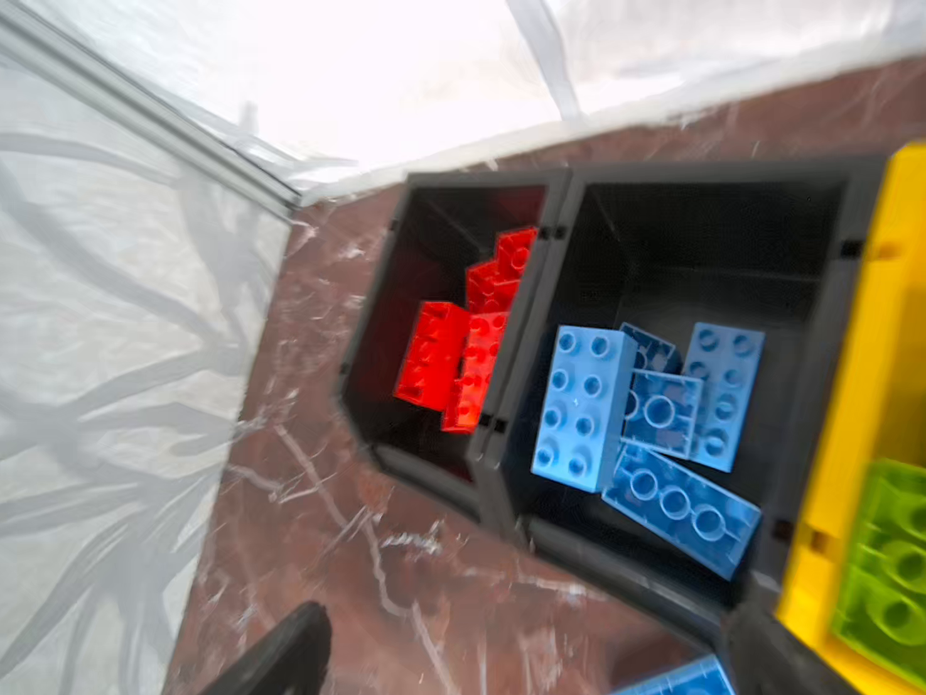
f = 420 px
### Is the flipped blue brick at (x=687, y=509) located at a straight-line distance of at most 6.1 cm from the gripper's fingertips? Return a boolean.
false

### Which way in the image, up or down, should the robot move the studs-up blue brick at (x=596, y=354) to put it at the outer black bin at (x=725, y=244)?
up

### Determine whether the gripper lies to the right or left of the studs-up blue brick at (x=596, y=354) in image coordinates.
left

### If the goal is to move the gripper toward the outer black bin at (x=725, y=244), is the correct sideways direction left or right?
right

